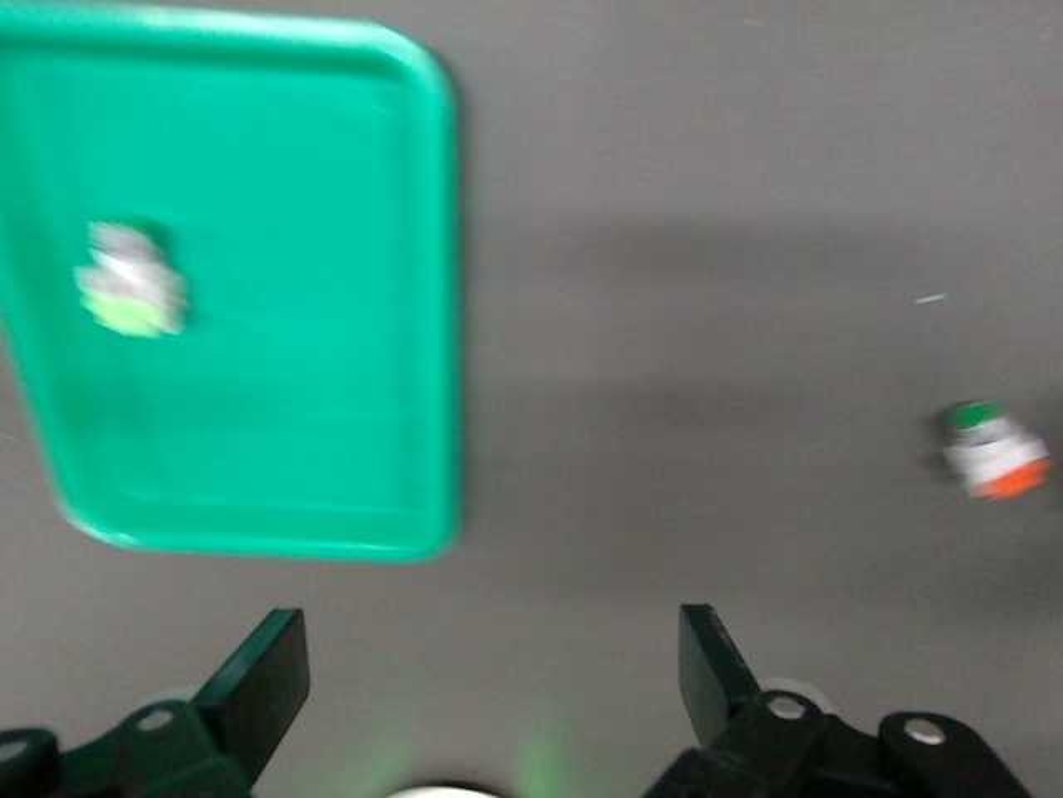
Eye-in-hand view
[request] Edge to edge, how wide is the green button at (x=130, y=281) (metres)?
[reply] about 0.068 m
[request] In three-dimensional space, how far apart are the green button at (x=130, y=281) and the green tray at (x=435, y=333) (metres)?
[reply] about 0.178 m
